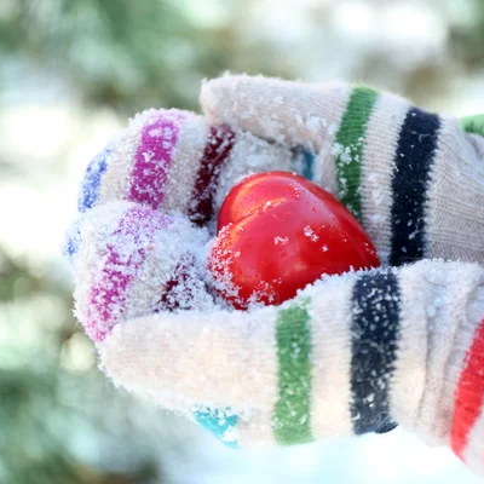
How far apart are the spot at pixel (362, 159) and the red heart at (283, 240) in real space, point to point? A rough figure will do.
roughly 7 cm

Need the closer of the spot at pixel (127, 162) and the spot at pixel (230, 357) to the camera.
the spot at pixel (230, 357)

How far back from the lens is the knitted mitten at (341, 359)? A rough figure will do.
roughly 42 cm

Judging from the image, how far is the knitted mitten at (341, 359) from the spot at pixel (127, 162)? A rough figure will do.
roughly 14 cm

